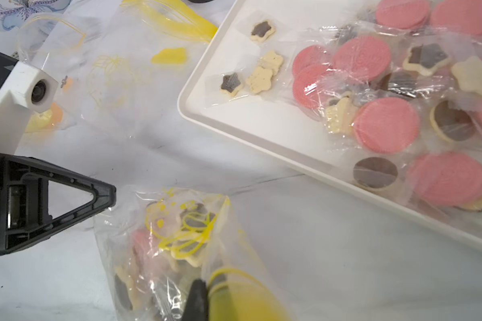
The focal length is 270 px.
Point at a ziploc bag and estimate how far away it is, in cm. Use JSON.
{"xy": [127, 85], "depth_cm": 42.4}
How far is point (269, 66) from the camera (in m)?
0.317
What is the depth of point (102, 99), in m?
0.437
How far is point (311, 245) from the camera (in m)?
0.233
